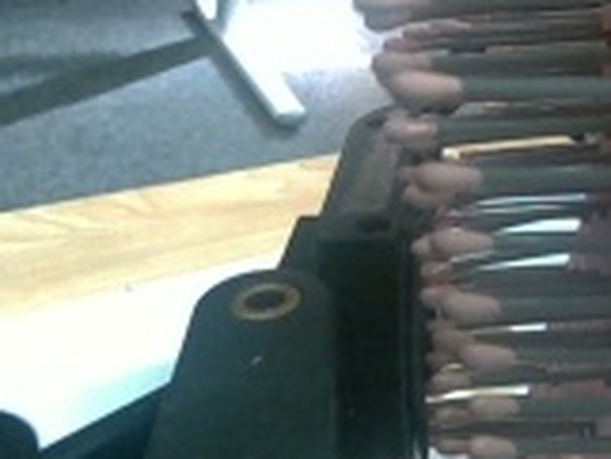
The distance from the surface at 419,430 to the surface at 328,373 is 0.023 m.
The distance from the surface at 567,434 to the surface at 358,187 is 0.034 m.
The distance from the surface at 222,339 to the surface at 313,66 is 1.854 m.
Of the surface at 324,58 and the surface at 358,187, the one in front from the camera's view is the surface at 358,187.
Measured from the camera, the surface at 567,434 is 0.077 m away.
